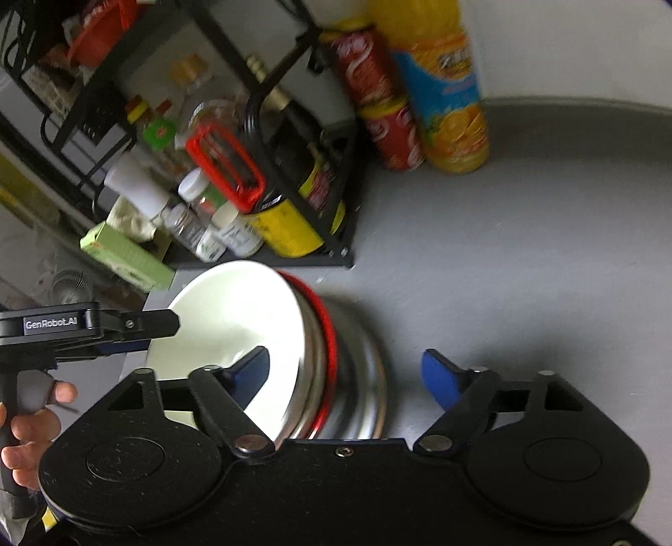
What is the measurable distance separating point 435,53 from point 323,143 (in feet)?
0.556

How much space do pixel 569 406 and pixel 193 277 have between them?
48.8 centimetres

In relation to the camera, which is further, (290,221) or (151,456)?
(290,221)

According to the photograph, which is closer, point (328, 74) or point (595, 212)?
point (595, 212)

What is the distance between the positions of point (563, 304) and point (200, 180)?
0.384 metres

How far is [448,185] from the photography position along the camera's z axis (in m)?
0.334

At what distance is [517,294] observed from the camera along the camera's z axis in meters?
0.244

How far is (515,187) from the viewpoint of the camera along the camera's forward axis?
296mm

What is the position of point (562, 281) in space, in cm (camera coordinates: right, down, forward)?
(19.4, 0.5, 22.9)

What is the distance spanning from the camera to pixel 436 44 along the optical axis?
0.203 meters

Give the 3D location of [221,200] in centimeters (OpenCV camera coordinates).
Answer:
(-14.5, -9.0, 34.1)

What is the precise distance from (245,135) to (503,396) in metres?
0.219

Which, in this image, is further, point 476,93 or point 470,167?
point 470,167

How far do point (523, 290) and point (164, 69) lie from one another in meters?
0.536

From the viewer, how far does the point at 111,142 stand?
540 millimetres

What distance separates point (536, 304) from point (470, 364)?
0.259ft

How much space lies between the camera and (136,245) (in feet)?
1.354

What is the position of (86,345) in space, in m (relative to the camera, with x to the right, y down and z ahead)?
(-0.140, 0.037, 0.122)

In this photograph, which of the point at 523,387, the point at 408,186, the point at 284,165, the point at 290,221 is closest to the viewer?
the point at 523,387

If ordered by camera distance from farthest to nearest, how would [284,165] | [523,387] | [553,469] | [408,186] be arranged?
[408,186], [284,165], [523,387], [553,469]

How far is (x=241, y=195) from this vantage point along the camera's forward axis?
0.273 metres

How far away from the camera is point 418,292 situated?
28.7 centimetres

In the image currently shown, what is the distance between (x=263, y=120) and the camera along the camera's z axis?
0.244 m
